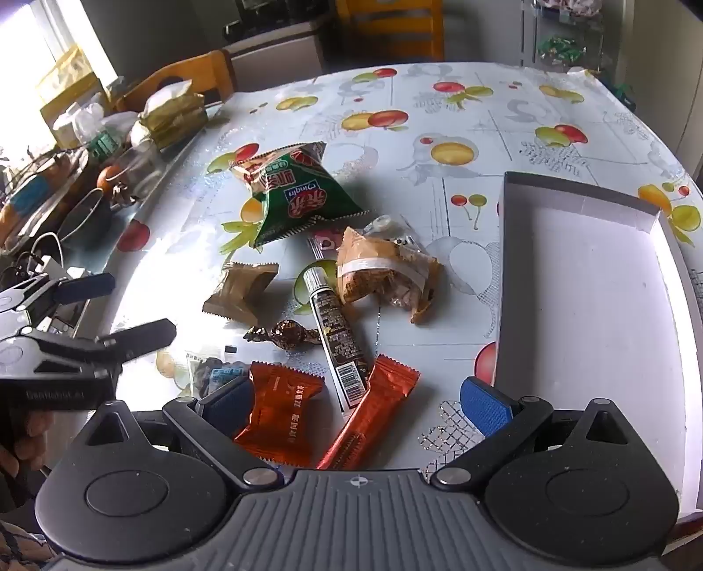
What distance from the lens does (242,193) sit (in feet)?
1.317

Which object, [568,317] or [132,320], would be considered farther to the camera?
[132,320]

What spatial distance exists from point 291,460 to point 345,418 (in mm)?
49

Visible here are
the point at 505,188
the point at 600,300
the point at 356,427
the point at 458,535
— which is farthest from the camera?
the point at 505,188

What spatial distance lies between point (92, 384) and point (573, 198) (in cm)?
40.8

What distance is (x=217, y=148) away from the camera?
49.6cm

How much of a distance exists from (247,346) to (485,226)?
9.81 inches

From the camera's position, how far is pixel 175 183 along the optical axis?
451 mm

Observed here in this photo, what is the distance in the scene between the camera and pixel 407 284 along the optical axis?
247 mm

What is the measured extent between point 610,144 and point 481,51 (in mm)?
1180

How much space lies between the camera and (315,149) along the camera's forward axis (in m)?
0.333

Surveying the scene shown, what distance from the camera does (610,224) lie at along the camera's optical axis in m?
0.265

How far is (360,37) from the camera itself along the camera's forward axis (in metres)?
1.051

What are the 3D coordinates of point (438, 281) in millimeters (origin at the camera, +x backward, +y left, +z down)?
(-274, -67, -16)

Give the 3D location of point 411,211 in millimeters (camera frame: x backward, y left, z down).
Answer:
(-323, -53, -92)

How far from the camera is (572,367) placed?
0.208 meters

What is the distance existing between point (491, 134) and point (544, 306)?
271 millimetres

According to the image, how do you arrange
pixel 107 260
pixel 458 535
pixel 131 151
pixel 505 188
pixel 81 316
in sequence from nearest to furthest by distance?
1. pixel 458 535
2. pixel 505 188
3. pixel 81 316
4. pixel 107 260
5. pixel 131 151

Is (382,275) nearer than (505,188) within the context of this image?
Yes

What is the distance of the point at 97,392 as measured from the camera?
4.67 inches

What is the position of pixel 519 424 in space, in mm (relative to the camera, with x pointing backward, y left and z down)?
(-74, -42, 32)

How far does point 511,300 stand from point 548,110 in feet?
1.287

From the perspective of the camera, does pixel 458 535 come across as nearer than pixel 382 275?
Yes
